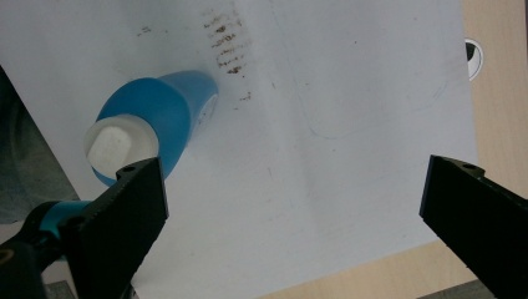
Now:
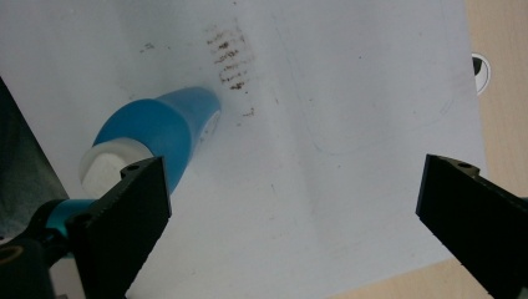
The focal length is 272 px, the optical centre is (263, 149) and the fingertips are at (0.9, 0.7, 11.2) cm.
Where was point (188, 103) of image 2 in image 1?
[187, 85]
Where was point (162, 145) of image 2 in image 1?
[163, 122]
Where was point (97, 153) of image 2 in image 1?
[102, 127]
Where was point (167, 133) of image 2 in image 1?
[168, 111]
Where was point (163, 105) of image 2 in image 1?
[164, 84]
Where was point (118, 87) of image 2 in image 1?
[115, 70]
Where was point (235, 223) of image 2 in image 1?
[233, 205]
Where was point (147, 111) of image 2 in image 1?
[148, 89]
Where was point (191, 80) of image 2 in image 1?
[188, 63]
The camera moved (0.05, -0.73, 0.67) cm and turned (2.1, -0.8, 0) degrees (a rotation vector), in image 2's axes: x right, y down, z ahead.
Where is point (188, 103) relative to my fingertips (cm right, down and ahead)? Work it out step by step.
Same point in image 1: (187, 85)
Lens distortion: small
With the camera's turn undone = (187, 85) rotated by (-2.1, 0.8, 0) degrees = (192, 96)
Parallax in y = 96 − 103 = -7 px, too small to triangulate
Estimated depth ≈ 20.6 cm
Right of the camera = (x − centre x) × depth / focal length = (188 − 263) × 20.6 / 272 = -5.7 cm
Down from the camera = (y − centre y) × depth / focal length = (103 − 149) × 20.6 / 272 = -3.5 cm
From the fingertips = (right, down, depth) − fingertips = (-5.7, -3.5, 20.6) − (0.9, 0.7, 11.2) = (-6.6, -4.2, 9.4) cm
Between the fingers? no
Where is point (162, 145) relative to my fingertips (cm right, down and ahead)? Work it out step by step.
Same point in image 1: (163, 122)
Lens distortion: small
With the camera's turn undone = (163, 122) rotated by (-2.1, 0.8, 0) degrees = (168, 132)
Parallax in y = 132 − 145 = -13 px
Pixels from centre = 132 − 149 = -17 px
Depth = (focal length × move down − pixels from centre × move ahead) / parallax = (272 × (-0.73) − (-17) × 0.67) / (-13) = (-198.56 − (-11.39)) / (-13) = -187.17 / (-13) = 14.4 cm
Right of the camera = (x − centre x) × depth / focal length = (162 − 263) × 14.4 / 272 = -5.3 cm
Down from the camera = (y − centre y) × depth / focal length = (145 − 149) × 14.4 / 272 = -0.2 cm
From the fingertips = (right, down, depth) − fingertips = (-5.3, -0.2, 14.4) − (0.9, 0.7, 11.2) = (-6.2, -0.9, 3.2) cm
Between the fingers? no
